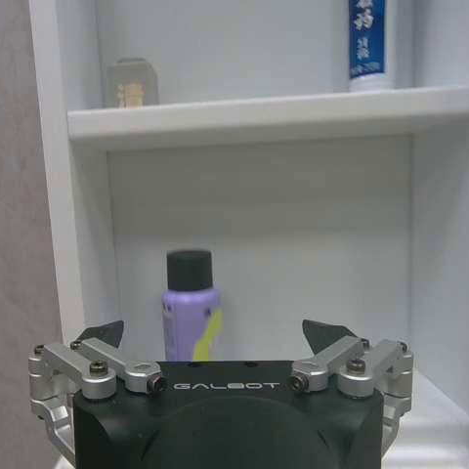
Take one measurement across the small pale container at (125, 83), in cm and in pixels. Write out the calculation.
Actual size ~ 3.6 cm
Opposite edges: (107, 83), (156, 83)
Size in pixels = 156 - 107 = 49 px
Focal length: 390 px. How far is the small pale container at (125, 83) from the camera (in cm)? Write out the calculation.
Depth = focal length * actual size / size in pixels = 390 * 3.6 / 49 = 28.7 cm
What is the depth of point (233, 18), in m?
0.319
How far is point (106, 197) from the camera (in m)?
0.334
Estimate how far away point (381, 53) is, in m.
0.284
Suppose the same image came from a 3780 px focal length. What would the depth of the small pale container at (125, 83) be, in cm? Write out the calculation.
Depth = focal length * actual size / size in pixels = 3780 * 3.6 / 49 = 277.7 cm
